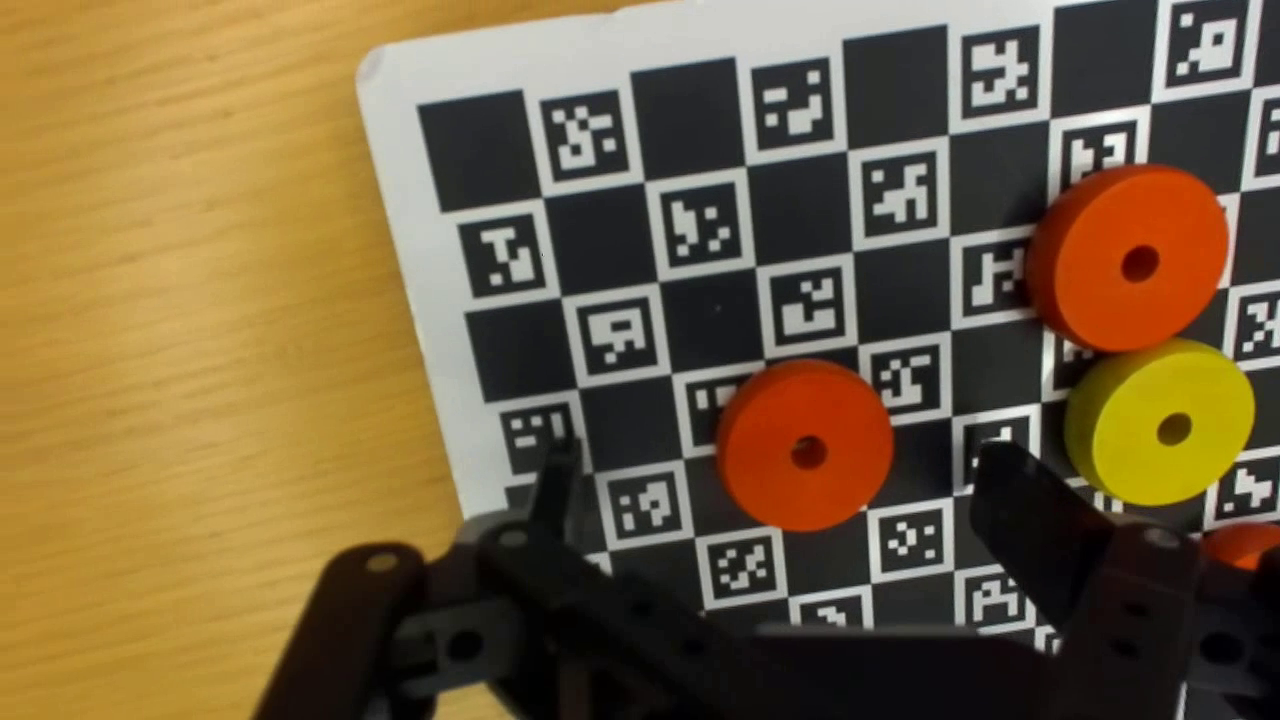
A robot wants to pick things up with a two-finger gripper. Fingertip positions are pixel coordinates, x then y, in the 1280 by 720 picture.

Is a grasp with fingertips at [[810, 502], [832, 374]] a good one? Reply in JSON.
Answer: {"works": false, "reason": "too_narrow"}

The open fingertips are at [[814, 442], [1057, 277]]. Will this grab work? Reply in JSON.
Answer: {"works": false, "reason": "finger_hits_object"}

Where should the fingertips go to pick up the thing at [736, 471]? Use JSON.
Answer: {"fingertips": [[679, 505], [920, 365]]}

